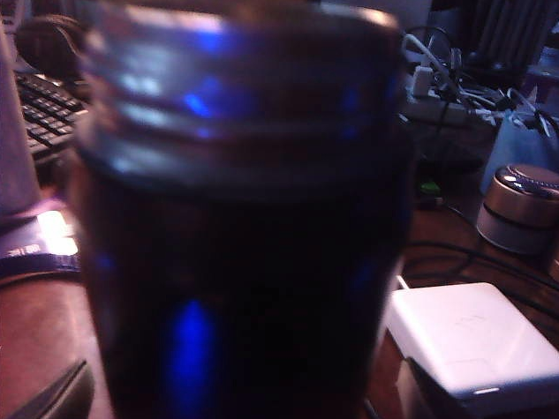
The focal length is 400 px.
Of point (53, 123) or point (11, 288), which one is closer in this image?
point (11, 288)

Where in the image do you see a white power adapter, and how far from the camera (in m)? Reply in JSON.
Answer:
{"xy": [469, 337], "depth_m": 0.230}

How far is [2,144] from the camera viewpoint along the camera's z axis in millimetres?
309

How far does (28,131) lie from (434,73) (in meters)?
0.611

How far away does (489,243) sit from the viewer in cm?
36.8

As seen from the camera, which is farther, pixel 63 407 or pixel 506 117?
pixel 506 117

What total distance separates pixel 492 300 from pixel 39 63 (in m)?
0.673

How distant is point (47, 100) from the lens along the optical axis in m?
0.513

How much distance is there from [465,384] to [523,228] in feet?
0.638

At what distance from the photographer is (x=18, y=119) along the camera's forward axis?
1.049ft

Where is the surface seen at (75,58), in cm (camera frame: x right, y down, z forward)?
(-30.6, -22.7, 60.9)

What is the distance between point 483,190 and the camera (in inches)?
18.01

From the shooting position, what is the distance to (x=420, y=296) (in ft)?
0.846

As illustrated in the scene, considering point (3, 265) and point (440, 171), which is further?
point (440, 171)

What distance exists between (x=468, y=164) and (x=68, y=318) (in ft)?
1.401

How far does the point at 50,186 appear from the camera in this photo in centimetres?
39.3

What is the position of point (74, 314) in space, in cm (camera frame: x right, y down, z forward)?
(-13.3, 6.8, 26.3)

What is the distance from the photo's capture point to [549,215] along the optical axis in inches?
13.04
